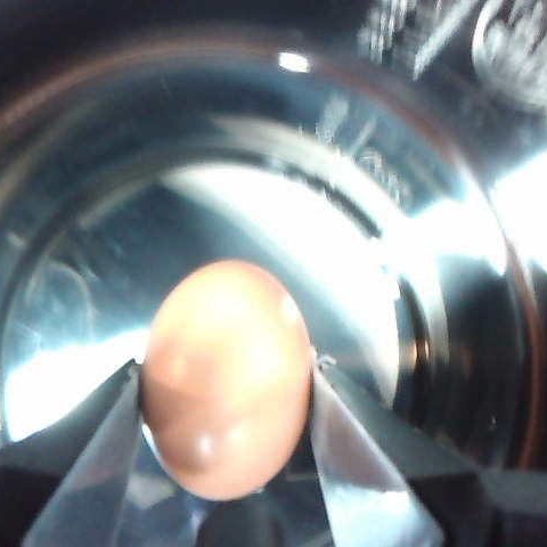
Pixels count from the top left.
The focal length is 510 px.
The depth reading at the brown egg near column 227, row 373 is 10.9 centimetres.
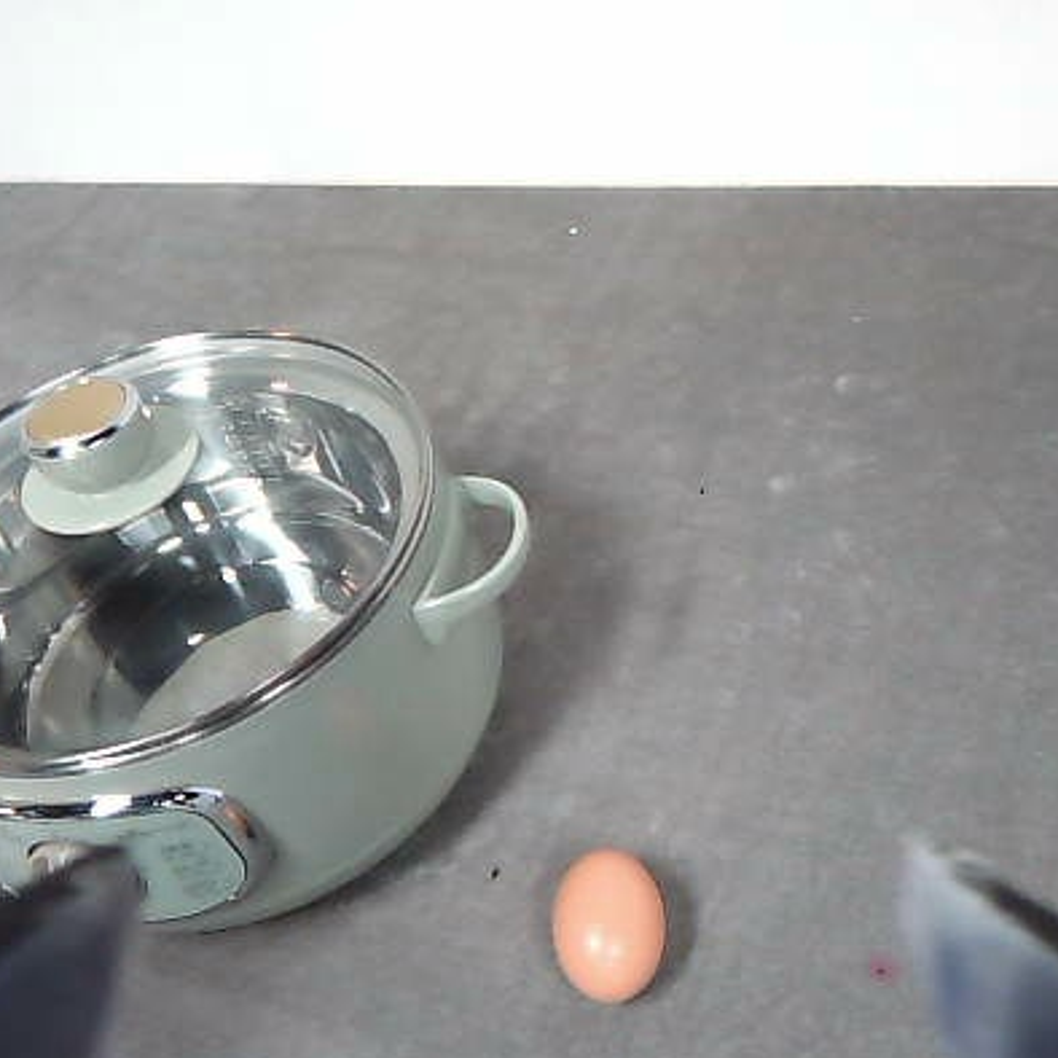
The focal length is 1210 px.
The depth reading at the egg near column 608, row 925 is 44.1 centimetres.
